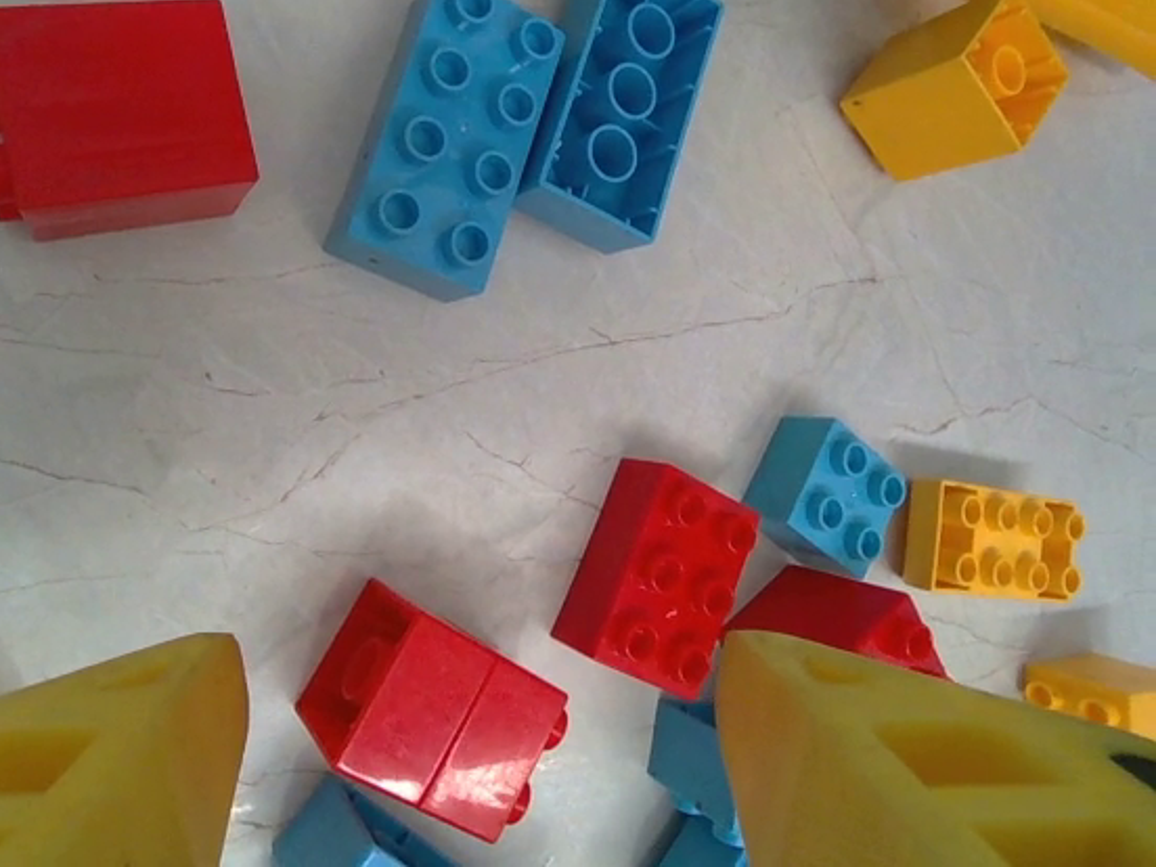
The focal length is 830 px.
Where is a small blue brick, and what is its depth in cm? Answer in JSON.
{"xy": [824, 491], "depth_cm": 21.1}
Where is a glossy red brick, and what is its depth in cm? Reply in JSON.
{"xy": [650, 595], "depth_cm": 18.7}
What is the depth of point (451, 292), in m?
0.178
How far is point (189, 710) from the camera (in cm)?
7.6
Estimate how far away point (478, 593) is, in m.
0.191
